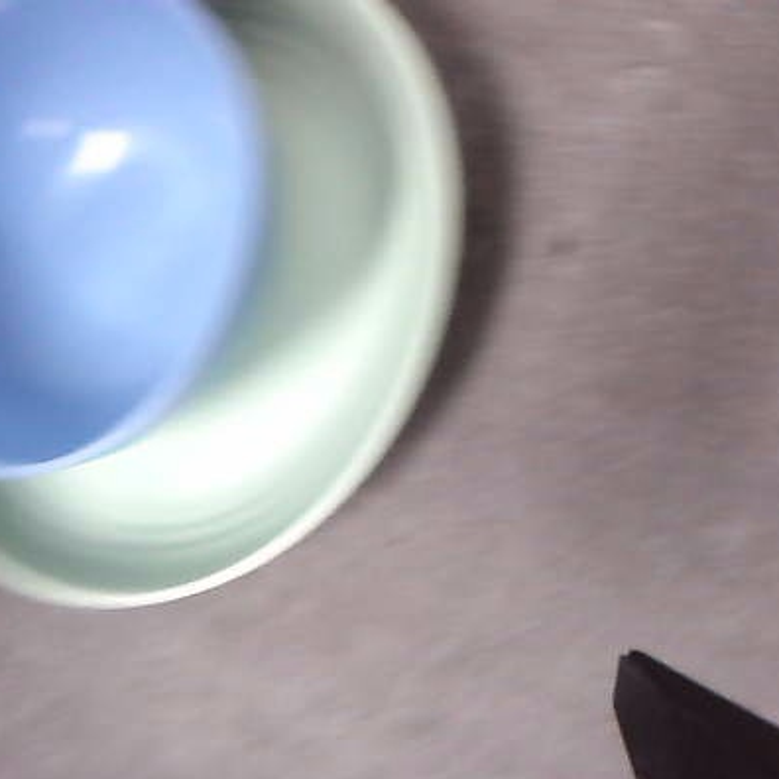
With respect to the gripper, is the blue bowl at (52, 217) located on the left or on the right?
left
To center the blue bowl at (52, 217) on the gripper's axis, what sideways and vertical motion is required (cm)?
left by 7.9 centimetres, then up by 4.3 centimetres
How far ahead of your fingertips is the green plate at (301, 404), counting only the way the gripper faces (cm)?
14.9 centimetres
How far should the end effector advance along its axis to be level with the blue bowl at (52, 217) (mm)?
203 millimetres
